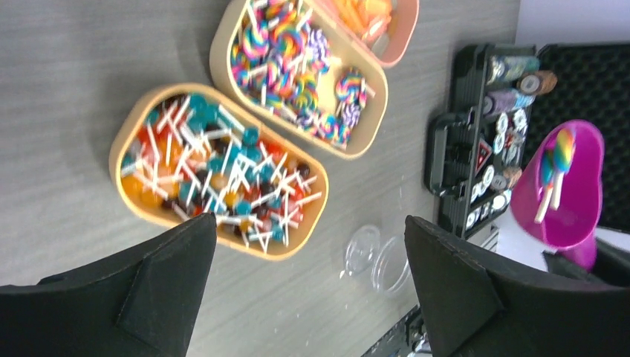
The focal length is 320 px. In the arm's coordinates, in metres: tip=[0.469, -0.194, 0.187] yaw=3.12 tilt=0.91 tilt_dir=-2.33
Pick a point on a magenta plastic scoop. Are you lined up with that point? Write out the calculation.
Magenta plastic scoop: at (565, 230)
Where the gripper would land if lowered straight down: (192, 169)
Error right in the picture ≈ 0.201 m
Error up in the picture ≈ -0.043 m
Picture right, in the arm's axes = (cos(yaw), sin(yaw)) = (cos(3.12), sin(3.12)) = (-1.000, 0.022)
Picture up, in the arm's axes = (-sin(yaw), cos(yaw)) = (-0.022, -1.000)
Move = error right × picture right + error up × picture up = 0.201 × (-1.000, 0.022) + (-0.043) × (-0.022, -1.000) = (-0.200, 0.047) m
Goal = tip + move = (0.469, -0.194) + (-0.200, 0.047) = (0.269, -0.147) m
Distance to move = √((-0.200)² + 0.047²) = 0.205 m
Lined up (within 0.02 m)? 0.205 ≥ 0.02, so no
